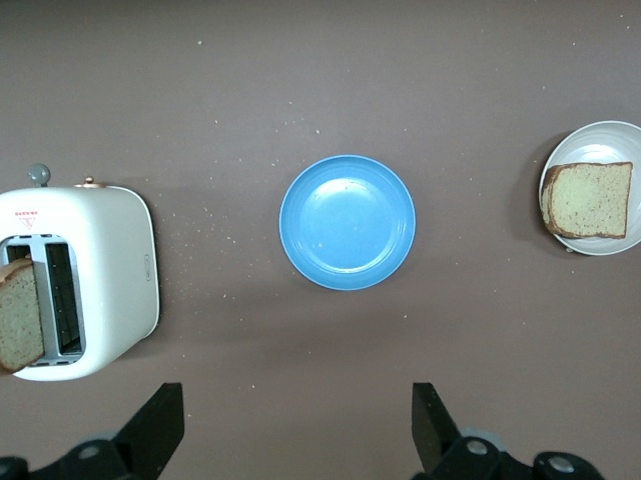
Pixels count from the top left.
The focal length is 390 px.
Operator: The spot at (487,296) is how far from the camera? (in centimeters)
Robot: The depth is 61 centimeters.
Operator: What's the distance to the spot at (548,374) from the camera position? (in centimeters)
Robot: Looks like 63 centimeters.
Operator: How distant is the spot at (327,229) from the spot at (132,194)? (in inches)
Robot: The distance is about 11 inches.
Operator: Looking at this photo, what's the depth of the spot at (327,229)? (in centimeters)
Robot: Around 58 centimeters.
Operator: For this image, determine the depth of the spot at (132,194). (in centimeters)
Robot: Close to 55 centimeters.
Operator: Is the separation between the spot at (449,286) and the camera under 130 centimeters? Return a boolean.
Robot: true
